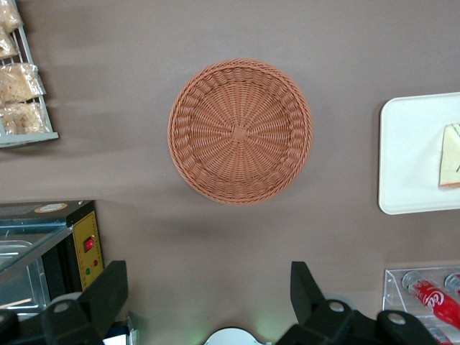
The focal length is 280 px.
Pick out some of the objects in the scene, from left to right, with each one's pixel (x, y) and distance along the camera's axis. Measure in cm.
- packaged bread: [19, 82], 55.2 cm
- gray wire rack: [19, 35], 56.8 cm
- packaged bread: [20, 118], 56.2 cm
- round wicker basket: [240, 130], 60.3 cm
- clear plastic bin: [395, 297], 70.4 cm
- white rectangular tray: [412, 128], 61.6 cm
- red Coca-Cola bottle: [441, 305], 60.9 cm

